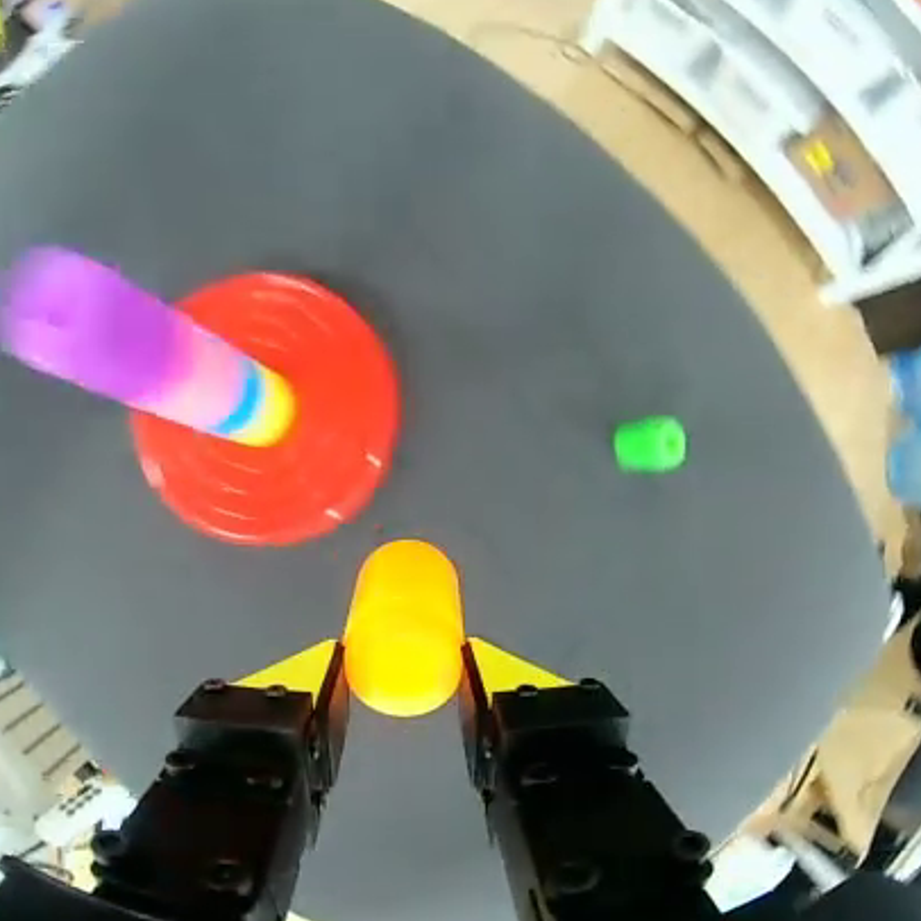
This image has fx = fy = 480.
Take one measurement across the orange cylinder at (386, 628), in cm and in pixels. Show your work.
True size: about 2.9 cm
Opposite edges: (345, 628), (463, 628)
Apparent size = 463 - 345 = 118 px
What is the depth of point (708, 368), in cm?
31.1
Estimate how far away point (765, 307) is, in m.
1.03
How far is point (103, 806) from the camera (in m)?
0.36
